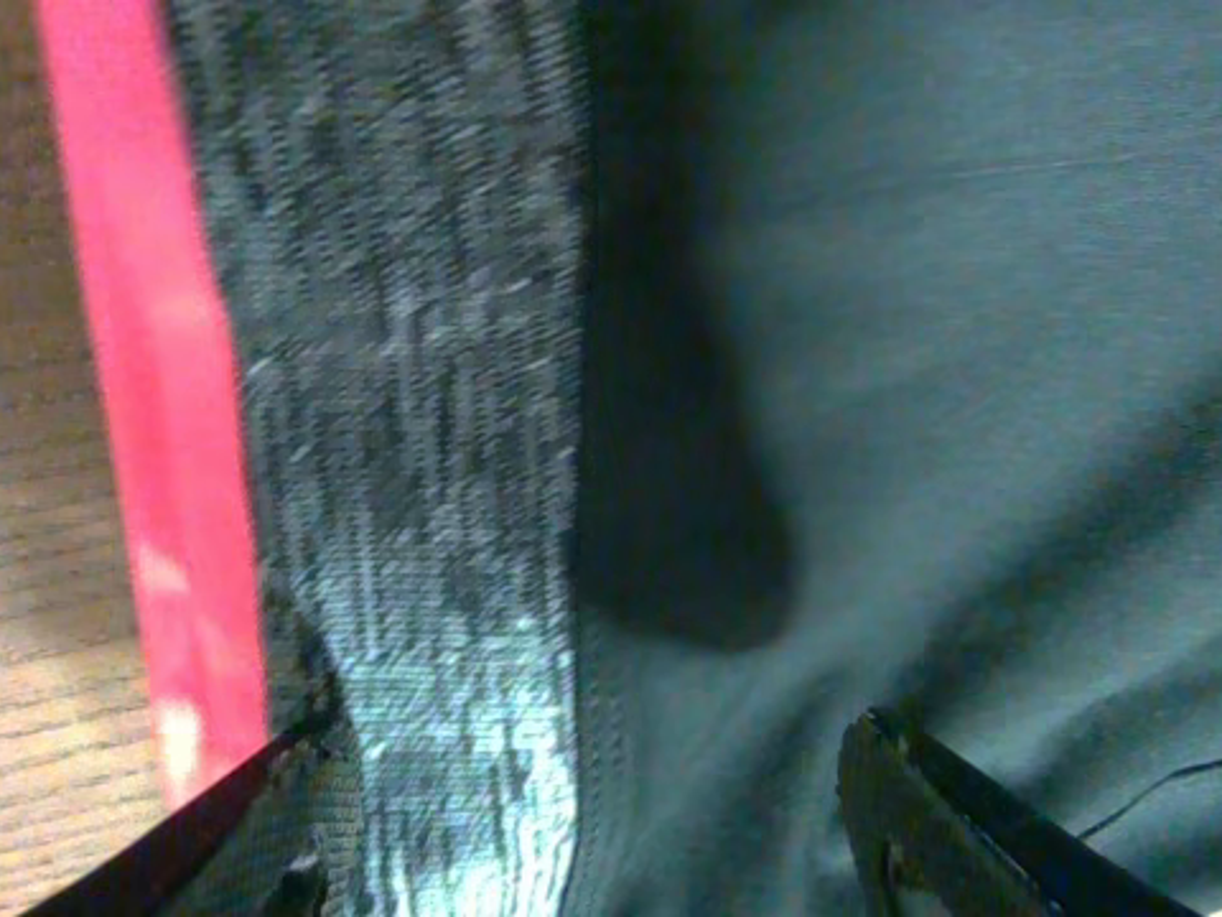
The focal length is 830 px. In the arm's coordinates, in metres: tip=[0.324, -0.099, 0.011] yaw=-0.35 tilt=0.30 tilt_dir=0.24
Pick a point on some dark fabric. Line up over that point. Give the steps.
Dark fabric: pixel (1001, 253)
Where the gripper would land: (563, 666)
Offset right in the image ≈ 0.060 m
Offset up in the image ≈ 0.055 m
Image right, in the arm's axes = (cos(yaw), sin(yaw)) = (cos(-0.35), sin(-0.35)) = (0.939, -0.343)
Image up, in the arm's axes = (-sin(yaw), cos(yaw)) = (0.343, 0.939)
Move = offset right * image right + offset up * image up = 0.060 * (0.939, -0.343) + 0.055 * (0.343, 0.939) = (0.075, 0.031) m
Target = tip + move = (0.324, -0.099) + (0.075, 0.031) = (0.399, -0.068) m
Distance to move = sqrt(0.075^2 + 0.031^2) = 0.081 m
Already lined up (within 0.02 m)? 0.081 >= 0.02, so no
